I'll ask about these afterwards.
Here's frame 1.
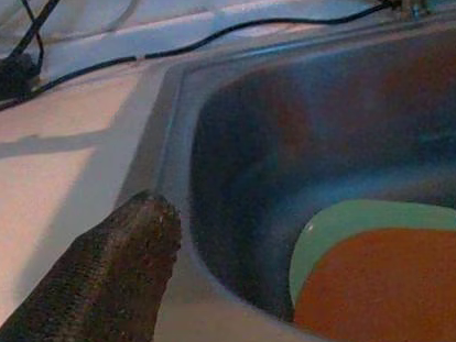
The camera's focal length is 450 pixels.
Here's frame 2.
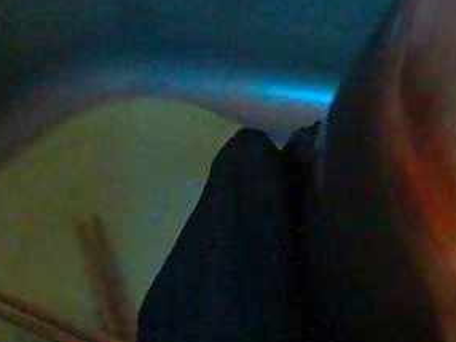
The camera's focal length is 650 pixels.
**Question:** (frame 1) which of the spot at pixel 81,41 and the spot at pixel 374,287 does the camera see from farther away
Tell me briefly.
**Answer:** Farther: the spot at pixel 81,41

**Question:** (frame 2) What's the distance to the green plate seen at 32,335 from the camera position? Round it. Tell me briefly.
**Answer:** It's about 0.30 m away.

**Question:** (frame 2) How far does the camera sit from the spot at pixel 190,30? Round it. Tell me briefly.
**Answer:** Close to 0.39 m.

